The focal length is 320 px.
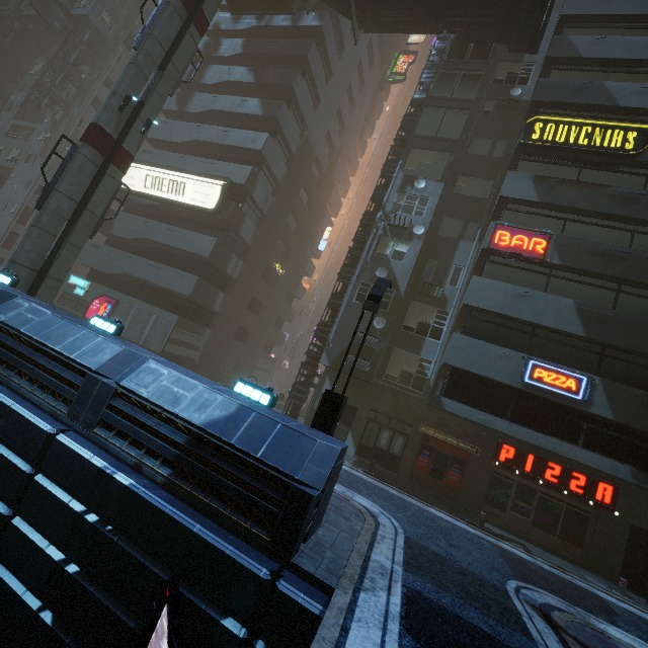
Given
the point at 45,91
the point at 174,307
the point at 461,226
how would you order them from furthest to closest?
the point at 45,91 > the point at 174,307 > the point at 461,226

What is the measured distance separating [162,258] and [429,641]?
87.4ft

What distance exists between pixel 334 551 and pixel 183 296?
20832 millimetres

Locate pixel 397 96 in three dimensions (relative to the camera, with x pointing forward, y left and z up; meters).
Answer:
(57.00, -12.91, 39.99)

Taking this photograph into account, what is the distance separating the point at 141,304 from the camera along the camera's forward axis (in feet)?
74.9

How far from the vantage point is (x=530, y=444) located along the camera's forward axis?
48.8 feet

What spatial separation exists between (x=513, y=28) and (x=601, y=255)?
47.4 ft

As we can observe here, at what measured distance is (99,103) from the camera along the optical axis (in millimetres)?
37625

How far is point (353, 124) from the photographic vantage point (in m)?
36.6

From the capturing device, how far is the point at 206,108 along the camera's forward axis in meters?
26.7

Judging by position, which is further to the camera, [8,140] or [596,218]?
[8,140]

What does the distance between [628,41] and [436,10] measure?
10271mm

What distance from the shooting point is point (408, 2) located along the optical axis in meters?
19.6

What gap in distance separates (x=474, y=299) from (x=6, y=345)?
1749cm

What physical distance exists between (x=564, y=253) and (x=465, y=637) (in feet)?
49.9

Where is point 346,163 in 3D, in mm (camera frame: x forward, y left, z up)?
(39375, -2769, 19503)

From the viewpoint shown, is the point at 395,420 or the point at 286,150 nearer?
the point at 395,420

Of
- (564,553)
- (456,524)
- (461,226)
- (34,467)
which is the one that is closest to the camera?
(34,467)

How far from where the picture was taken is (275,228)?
28938mm

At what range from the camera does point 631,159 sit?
15195 mm

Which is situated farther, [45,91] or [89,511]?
[45,91]

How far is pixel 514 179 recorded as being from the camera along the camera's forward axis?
643 inches

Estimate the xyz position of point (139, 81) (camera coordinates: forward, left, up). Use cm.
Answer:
(1583, 903, 1185)
